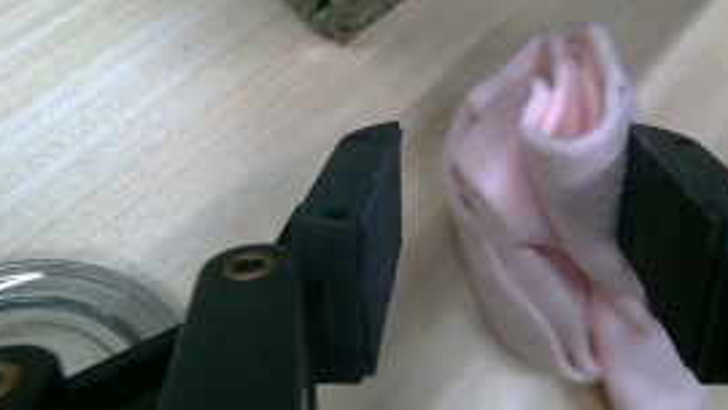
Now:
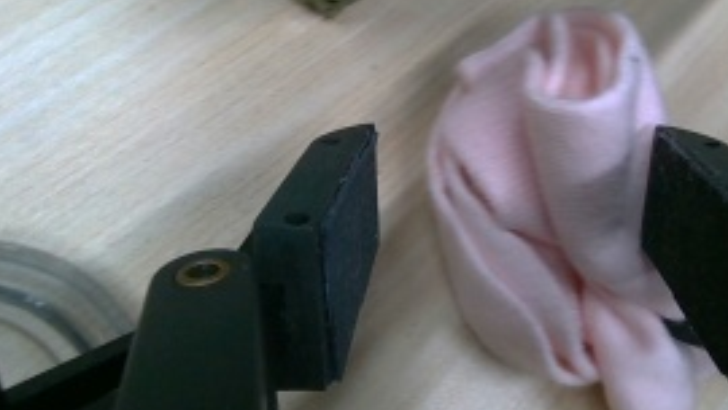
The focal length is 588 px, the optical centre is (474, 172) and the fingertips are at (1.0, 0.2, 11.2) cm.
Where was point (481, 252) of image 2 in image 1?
[497, 255]
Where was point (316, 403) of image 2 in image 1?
[352, 399]
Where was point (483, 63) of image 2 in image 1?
[489, 79]
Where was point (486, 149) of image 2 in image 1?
[494, 158]
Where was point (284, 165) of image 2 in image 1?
[311, 176]
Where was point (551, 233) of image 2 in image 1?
[555, 237]
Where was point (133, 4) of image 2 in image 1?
[170, 45]
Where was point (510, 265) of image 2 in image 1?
[522, 268]
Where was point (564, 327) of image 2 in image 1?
[571, 328]
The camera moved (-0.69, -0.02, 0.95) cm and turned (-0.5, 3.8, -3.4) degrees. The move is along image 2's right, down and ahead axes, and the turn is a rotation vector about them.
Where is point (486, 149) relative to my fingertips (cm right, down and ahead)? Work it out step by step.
In image 1: (494, 158)
Lens distortion: small
Without the rotation = (494, 158) rotated by (0.5, -3.8, 3.4) degrees = (456, 153)
Shift in x = 456 - 486 = -30 px
Pixels from centre = 456 - 474 = -18 px
Depth = (focal length × move right - pixels from centre × move ahead) / shift = (588 × (-0.69) - (-18) × 0.95) / (-30) = (-405.72 - (-17.1)) / (-30) = -388.62 / (-30) = 13.0 cm
Right of the camera = (x - centre x) × depth / focal length = (486 - 474) × 13.0 / 588 = 0.3 cm
Down from the camera = (y - centre y) × depth / focal length = (149 - 172) × 13.0 / 588 = -0.5 cm
Offset = (right, down, depth) - fingertips = (0.3, -0.5, 13.0) - (1.0, 0.2, 11.2) = (-0.7, -0.7, 1.8) cm
Would closing now pinch that exact spot? no
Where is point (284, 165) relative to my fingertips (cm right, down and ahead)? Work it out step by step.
In image 1: (311, 176)
Lens distortion: small
Without the rotation = (311, 176) rotated by (0.5, -3.8, 3.4) degrees = (268, 160)
Shift in x = 268 - 284 = -16 px
Pixels from centre = 268 - 474 = -206 px
Depth = (focal length × move right - pixels from centre × move ahead) / shift = (588 × (-0.69) - (-206) × 0.95) / (-16) = (-405.72 - (-195.7)) / (-16) = -210.02 / (-16) = 13.1 cm
Right of the camera = (x - centre x) × depth / focal length = (284 - 474) × 13.1 / 588 = -4.2 cm
Down from the camera = (y - centre y) × depth / focal length = (165 - 172) × 13.1 / 588 = -0.2 cm
Offset = (right, down, depth) - fingertips = (-4.2, -0.2, 13.1) - (1.0, 0.2, 11.2) = (-5.2, -0.4, 1.9) cm
Would closing now pinch that exact spot? no
